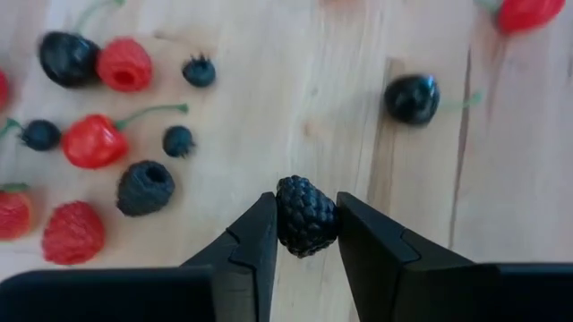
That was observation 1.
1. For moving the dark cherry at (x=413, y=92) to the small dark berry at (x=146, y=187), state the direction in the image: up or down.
Down.
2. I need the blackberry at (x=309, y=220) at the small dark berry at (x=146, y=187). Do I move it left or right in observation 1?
Left.
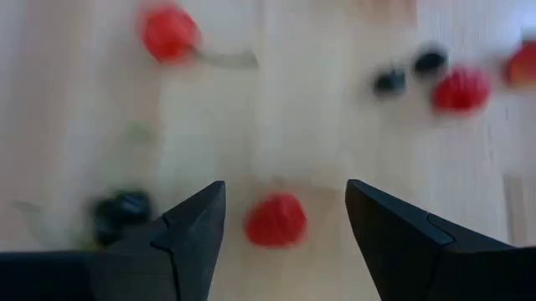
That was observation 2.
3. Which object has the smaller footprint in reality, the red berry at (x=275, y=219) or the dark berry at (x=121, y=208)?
The dark berry.
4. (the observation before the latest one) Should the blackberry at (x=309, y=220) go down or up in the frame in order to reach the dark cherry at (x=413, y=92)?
Up.
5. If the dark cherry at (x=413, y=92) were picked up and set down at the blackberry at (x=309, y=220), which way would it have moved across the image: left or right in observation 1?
Left.
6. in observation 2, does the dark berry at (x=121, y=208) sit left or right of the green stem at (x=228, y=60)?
Left.
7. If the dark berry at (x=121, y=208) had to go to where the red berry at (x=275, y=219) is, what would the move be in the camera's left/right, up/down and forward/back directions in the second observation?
Right by 61 mm, down by 7 mm, forward by 10 mm.
